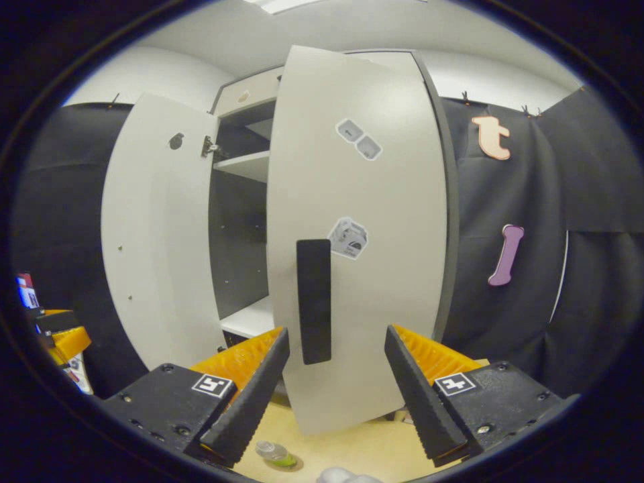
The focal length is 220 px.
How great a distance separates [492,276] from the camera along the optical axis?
2.226ft

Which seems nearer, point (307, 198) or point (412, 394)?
point (412, 394)

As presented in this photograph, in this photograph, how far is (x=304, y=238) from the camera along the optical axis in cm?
25.0

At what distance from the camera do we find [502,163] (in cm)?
62.1

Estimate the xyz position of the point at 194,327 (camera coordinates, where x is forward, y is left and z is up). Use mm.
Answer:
(383, 287, -215)

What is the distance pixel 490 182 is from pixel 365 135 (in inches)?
30.01

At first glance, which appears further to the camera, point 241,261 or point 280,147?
point 241,261

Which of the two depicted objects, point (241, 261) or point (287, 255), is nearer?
point (287, 255)

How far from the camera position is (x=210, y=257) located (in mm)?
454

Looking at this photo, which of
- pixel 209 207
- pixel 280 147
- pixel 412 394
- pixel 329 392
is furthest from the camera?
pixel 209 207

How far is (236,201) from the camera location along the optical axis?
53.7cm

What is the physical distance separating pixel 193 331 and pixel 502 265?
3.551ft

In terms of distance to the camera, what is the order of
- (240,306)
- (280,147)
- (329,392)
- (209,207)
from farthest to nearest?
(240,306) > (209,207) > (329,392) > (280,147)

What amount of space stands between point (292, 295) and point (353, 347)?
0.132 m

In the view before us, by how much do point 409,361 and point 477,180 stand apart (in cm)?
91.5

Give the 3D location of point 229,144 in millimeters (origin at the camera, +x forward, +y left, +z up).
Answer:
(474, 244, 288)

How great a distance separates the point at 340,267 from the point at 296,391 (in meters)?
0.246

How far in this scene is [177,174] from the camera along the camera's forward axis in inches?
13.19

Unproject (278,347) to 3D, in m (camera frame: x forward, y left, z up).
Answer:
(0.122, 0.029, -0.078)

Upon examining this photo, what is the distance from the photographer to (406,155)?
0.266 meters

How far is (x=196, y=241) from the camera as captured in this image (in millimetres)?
411

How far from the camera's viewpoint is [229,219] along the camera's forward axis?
1.695 ft

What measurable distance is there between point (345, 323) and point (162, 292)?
33.8 centimetres
